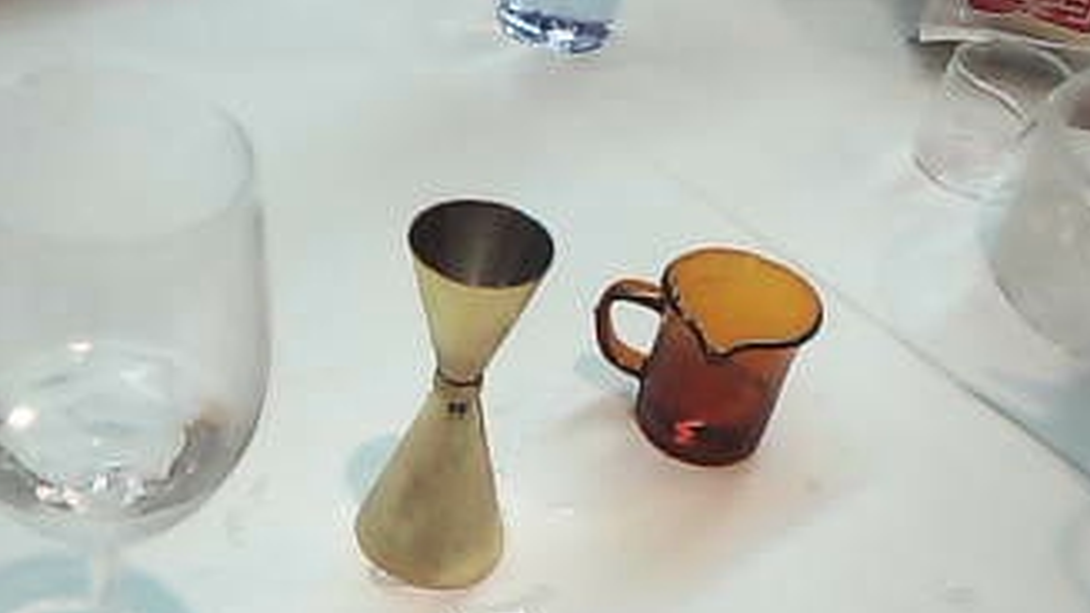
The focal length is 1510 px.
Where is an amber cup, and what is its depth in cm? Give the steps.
Pixel: (735, 308)
Endpoints: (647, 430), (741, 250)
Size in the image = √((741 - 647)² + (430 - 250)²) = 203 px
Actual size ≈ 7.5 cm
Depth = focal length · actual size / size in the image = 1510 · 7.5 / 203 = 55.8 cm
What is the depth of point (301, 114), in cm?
70.1
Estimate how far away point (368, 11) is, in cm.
77.8
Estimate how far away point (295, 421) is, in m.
0.552
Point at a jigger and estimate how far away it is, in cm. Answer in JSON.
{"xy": [431, 514], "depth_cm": 49.2}
